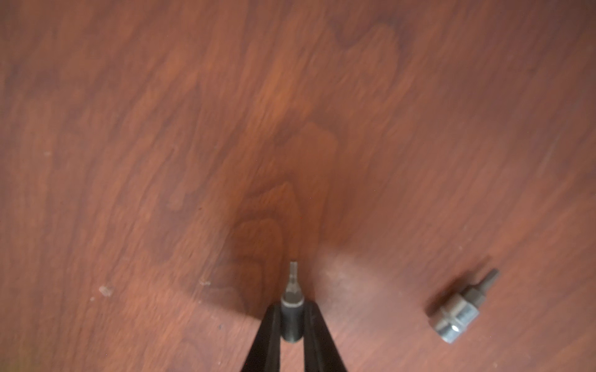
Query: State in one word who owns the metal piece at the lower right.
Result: Unknown
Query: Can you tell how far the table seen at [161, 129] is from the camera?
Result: 73 millimetres
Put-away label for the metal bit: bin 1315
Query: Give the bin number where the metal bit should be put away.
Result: Bin 1315
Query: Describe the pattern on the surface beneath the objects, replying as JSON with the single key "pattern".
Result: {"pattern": "wood grain"}
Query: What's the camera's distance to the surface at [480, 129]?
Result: 75 millimetres
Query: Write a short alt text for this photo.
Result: Gripper and metal bits on reddish-brown wood
